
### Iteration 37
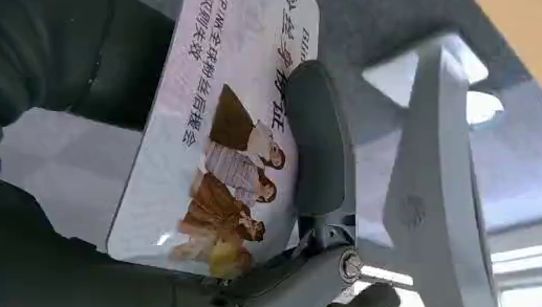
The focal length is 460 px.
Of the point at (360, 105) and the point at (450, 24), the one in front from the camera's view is the point at (450, 24).
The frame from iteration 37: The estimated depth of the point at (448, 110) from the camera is 1.3 metres.
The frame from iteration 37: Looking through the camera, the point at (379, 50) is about 1.4 metres away.

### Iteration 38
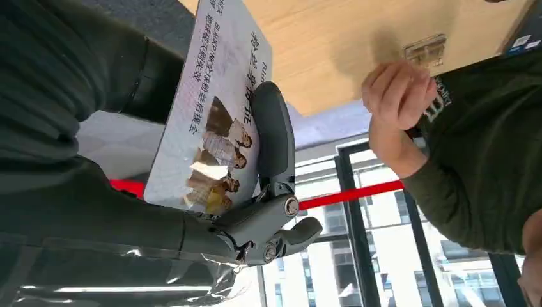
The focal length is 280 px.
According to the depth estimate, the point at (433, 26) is 0.4 metres from the camera.
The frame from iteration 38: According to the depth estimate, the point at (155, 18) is 1.2 metres from the camera.

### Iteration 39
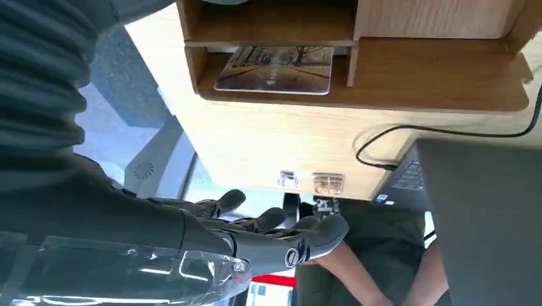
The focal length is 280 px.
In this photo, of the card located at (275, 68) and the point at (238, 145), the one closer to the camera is the card located at (275, 68).

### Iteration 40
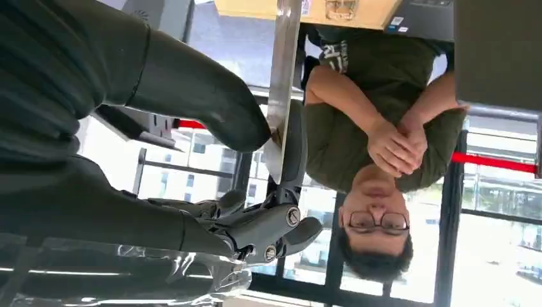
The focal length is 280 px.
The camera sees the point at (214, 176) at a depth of 3.8 metres.
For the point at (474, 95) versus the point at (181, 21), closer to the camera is the point at (474, 95).
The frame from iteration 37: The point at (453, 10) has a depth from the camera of 1.2 metres.
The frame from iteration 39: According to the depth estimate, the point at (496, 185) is 0.3 metres from the camera.
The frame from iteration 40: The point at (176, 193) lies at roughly 3.8 metres from the camera.
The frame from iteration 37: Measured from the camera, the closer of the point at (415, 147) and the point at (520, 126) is the point at (415, 147).
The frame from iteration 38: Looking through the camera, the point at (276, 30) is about 0.3 metres away.
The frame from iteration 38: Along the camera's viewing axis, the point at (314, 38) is 0.4 metres out.
